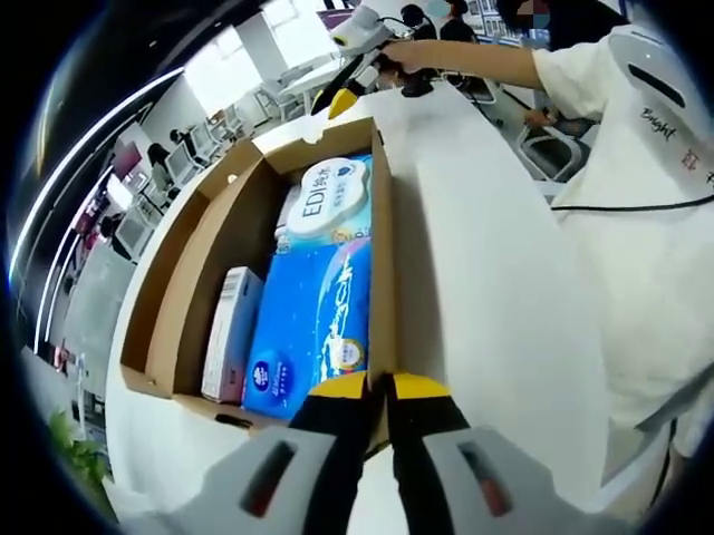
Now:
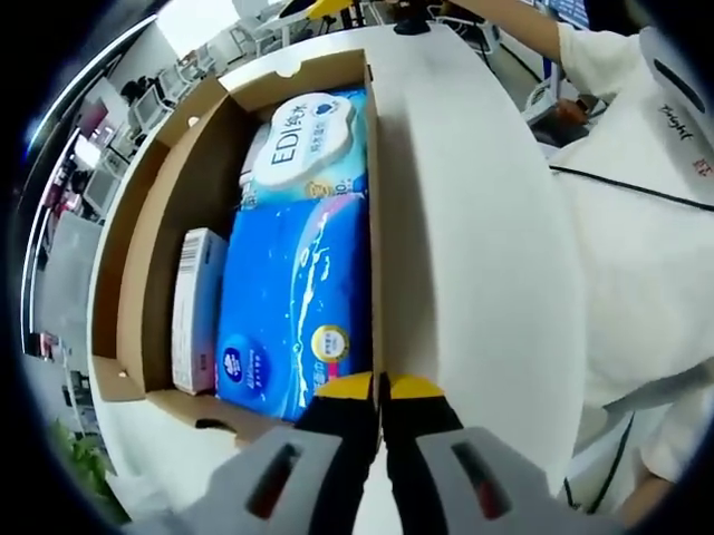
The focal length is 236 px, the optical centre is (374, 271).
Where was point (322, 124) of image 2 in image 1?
[343, 184]
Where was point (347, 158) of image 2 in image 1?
[364, 211]
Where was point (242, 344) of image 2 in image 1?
[272, 358]
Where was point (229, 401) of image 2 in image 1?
[252, 410]
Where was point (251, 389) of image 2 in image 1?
[275, 396]
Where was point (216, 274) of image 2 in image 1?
[253, 305]
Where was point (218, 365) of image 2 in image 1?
[247, 378]
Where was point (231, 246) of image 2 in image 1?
[267, 283]
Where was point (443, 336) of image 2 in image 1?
[455, 359]
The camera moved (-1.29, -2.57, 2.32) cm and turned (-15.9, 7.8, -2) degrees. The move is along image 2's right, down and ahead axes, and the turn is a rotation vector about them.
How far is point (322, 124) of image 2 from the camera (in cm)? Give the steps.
Same point in image 1: (343, 184)
Lens distortion: too large to triangulate
Depth by eye ~ 14.8 cm
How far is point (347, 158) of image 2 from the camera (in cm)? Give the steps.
Same point in image 1: (364, 211)
Lens distortion: too large to triangulate
Depth by eye ~ 14.5 cm
